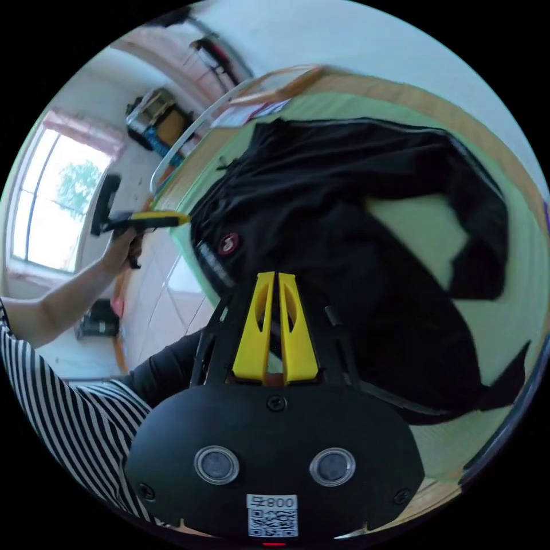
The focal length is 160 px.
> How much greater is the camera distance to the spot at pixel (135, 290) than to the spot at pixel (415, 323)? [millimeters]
2145
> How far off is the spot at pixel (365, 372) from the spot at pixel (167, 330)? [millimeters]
2091
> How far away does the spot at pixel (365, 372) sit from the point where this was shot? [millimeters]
215
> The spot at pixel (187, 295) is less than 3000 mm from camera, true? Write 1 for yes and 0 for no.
1
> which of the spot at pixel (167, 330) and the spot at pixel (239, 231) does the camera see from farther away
spot at pixel (167, 330)
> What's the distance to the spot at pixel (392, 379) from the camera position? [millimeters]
197
